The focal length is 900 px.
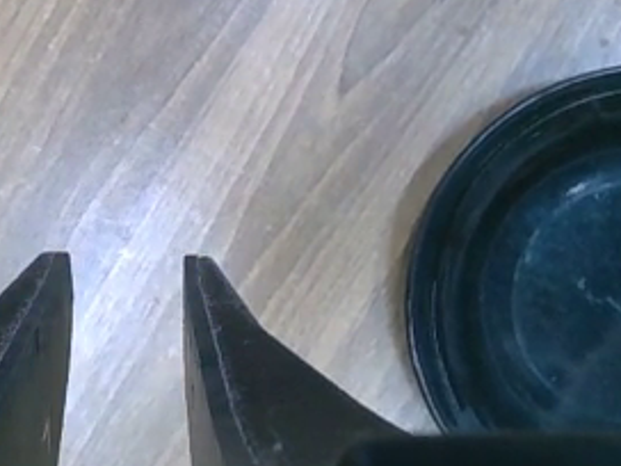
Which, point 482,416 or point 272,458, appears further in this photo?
point 482,416

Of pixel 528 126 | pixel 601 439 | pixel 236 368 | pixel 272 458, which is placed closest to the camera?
pixel 601 439

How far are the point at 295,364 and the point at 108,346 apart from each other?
218mm

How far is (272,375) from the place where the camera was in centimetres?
9.5

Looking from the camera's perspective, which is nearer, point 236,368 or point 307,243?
point 236,368

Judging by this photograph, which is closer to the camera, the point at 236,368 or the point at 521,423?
the point at 236,368

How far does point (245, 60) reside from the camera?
301mm

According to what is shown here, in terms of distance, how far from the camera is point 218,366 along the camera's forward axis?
0.097m

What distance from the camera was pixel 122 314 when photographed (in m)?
0.304

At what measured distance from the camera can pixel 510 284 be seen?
1.004 ft

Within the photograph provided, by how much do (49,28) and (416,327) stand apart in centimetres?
15.9

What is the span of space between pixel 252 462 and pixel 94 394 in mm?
249

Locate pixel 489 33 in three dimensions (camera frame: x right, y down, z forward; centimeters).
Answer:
(5.8, -6.7, 30.5)

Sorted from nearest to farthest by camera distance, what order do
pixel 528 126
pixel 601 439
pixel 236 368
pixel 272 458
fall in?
1. pixel 601 439
2. pixel 272 458
3. pixel 236 368
4. pixel 528 126

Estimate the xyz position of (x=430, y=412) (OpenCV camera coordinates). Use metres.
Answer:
(0.037, 0.057, 0.303)

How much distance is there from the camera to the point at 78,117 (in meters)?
0.299

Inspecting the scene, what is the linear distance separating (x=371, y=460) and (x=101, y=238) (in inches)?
10.89

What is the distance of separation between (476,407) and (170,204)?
0.119 metres

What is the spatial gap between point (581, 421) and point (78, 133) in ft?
0.625

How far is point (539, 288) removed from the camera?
30.7 centimetres

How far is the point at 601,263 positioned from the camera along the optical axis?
1.009 feet

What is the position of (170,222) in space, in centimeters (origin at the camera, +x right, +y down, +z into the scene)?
(-4.8, -0.4, 30.3)

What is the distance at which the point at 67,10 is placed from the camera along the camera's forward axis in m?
0.297
